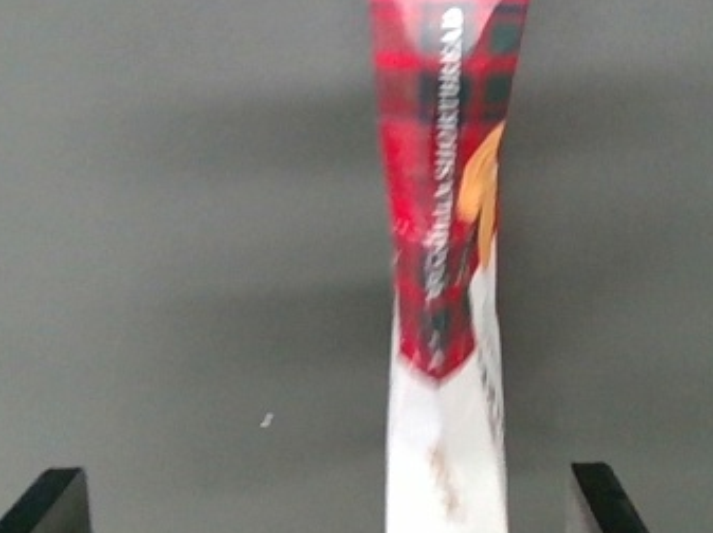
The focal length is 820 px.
Depth estimate for the spot at pixel x=441, y=117, please. A rough figure will do.
Answer:
Approximately 203 millimeters.
Depth estimate for the spot at pixel x=587, y=432, please. A rough figure will do.
Answer:
Approximately 370 millimeters.
Depth estimate for the spot at pixel x=282, y=269, please. A rough figure will do.
Answer:
Approximately 341 millimeters.
Depth estimate for the spot at pixel x=701, y=121, please. A rough figure will do.
Answer:
Approximately 306 millimeters.
Depth estimate for the spot at pixel x=276, y=34, please. A rough figure will do.
Answer:
Approximately 300 millimeters.
Depth estimate for the spot at pixel x=371, y=413, please. A rough figure will do.
Answer:
Approximately 370 millimeters.
What distance separates the spot at pixel x=648, y=295 from the camera? A rough figure will do.
Answer:
Its depth is about 339 millimeters.
